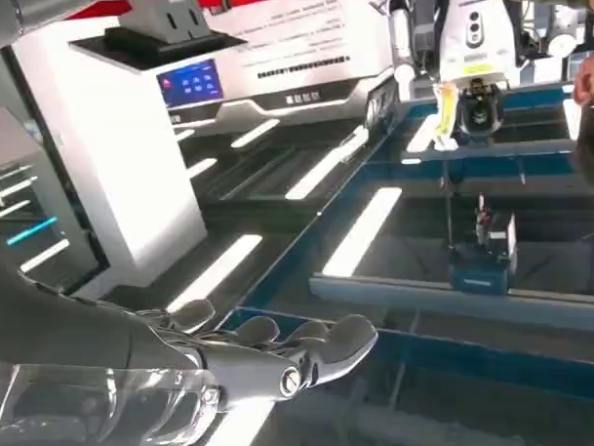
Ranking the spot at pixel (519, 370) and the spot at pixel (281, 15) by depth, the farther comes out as the spot at pixel (281, 15).
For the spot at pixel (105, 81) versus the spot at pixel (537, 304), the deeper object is the spot at pixel (105, 81).
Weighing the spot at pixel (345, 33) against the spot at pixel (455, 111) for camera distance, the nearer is the spot at pixel (455, 111).
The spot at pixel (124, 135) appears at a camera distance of 3.74 m.
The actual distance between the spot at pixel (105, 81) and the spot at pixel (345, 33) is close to 6.55 m.
